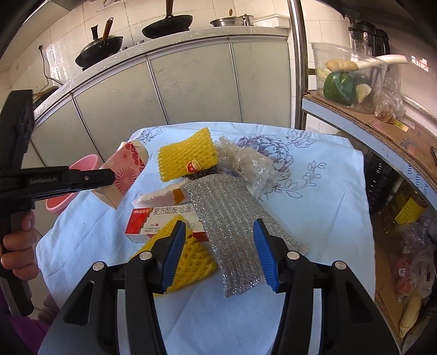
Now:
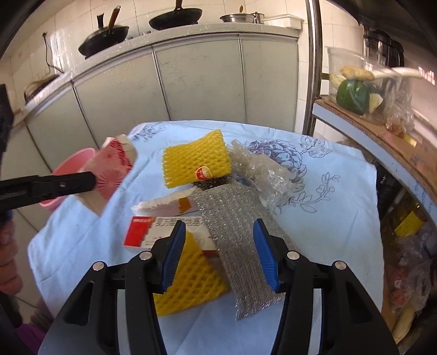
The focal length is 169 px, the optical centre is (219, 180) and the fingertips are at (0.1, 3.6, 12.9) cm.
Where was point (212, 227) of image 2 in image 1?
[200, 210]
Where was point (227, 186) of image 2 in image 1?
[214, 175]
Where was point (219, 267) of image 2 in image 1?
[209, 248]
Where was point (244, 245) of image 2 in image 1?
[230, 226]
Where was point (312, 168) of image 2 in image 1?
[298, 158]
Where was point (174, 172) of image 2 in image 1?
[168, 167]
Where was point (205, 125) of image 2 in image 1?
[198, 126]
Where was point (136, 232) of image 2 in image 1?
[136, 222]
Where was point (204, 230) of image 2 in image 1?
[195, 215]
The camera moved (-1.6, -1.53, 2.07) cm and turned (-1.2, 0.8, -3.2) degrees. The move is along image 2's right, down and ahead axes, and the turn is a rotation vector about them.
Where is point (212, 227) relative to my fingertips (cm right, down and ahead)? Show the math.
Same point in image 1: (200, 210)
Lens distortion: small
Without the rotation = (200, 210) rotated by (1.2, -0.8, 3.2) degrees = (196, 205)
Parallax in y = 205 - 227 = -22 px
Pixels from centre = 205 - 180 = 25 px
Depth = (focal length * move down - pixels from centre * move ahead) / parallax = (169 * (-1.53) - 25 * 2.07) / (-22) = (-258.57 - 51.75) / (-22) = -310.32 / (-22) = 14.1 cm
Right of the camera = (x - centre x) * depth / focal length = (212 - 219) * 14.1 / 169 = -0.6 cm
Down from the camera = (y - centre y) * depth / focal length = (227 - 180) * 14.1 / 169 = 3.9 cm
From the fingertips = (right, down, depth) - fingertips = (-0.6, 3.9, 14.1) - (0.1, 3.6, 12.9) = (-0.7, 0.3, 1.2) cm
Between the fingers? maybe
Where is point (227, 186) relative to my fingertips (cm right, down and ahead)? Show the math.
Same point in image 1: (214, 175)
Lens distortion: small
Without the rotation = (214, 175) rotated by (1.2, -0.8, 3.2) degrees = (212, 171)
Parallax in x = 212 - 227 = -15 px
Pixels from centre = 212 - 219 = -7 px
Depth = (focal length * move right - pixels from centre * move ahead) / parallax = (169 * (-1.6) - (-7) * 2.07) / (-15) = (-270.4 - (-14.49)) / (-15) = -255.91 / (-15) = 17.1 cm
Right of the camera = (x - centre x) * depth / focal length = (227 - 219) * 17.1 / 169 = 0.8 cm
Down from the camera = (y - centre y) * depth / focal length = (186 - 180) * 17.1 / 169 = 0.6 cm
From the fingertips = (right, down, depth) - fingertips = (0.8, 0.6, 17.1) - (0.1, 3.6, 12.9) = (0.7, -3.0, 4.2) cm
Between the fingers? no
